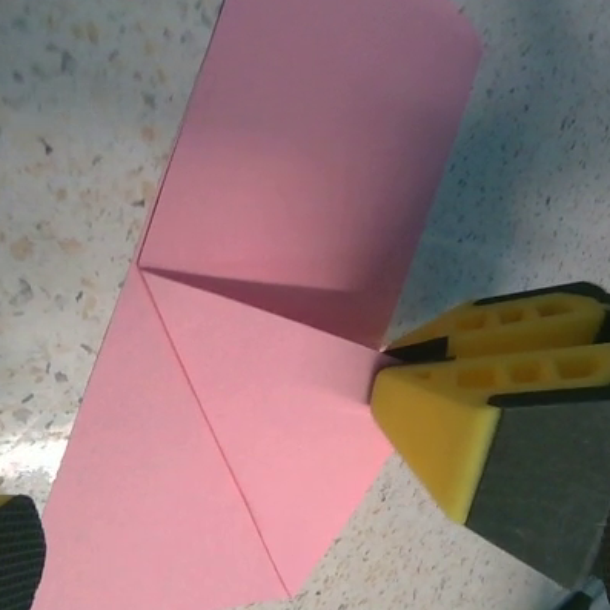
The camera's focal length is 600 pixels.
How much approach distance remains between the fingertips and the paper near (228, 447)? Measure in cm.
About 5.6cm.
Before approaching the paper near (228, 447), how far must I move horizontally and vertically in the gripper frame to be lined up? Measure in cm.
Left by 2.4cm, down by 3.2cm.
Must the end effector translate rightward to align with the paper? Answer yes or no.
No.
